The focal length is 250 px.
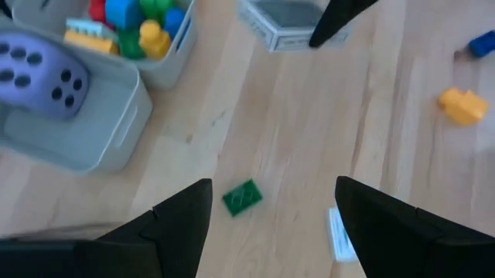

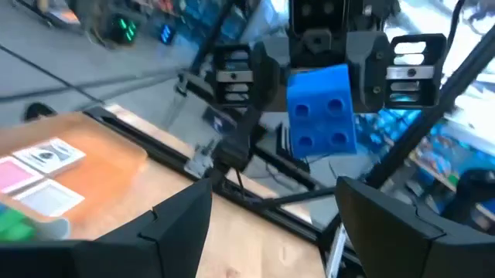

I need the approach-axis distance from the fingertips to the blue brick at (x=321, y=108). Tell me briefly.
Something like 2.2 centimeters.
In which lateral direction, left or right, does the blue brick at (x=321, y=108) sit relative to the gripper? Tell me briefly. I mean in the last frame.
I'm going with right.
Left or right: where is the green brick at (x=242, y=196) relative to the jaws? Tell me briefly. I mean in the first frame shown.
I'd say left.
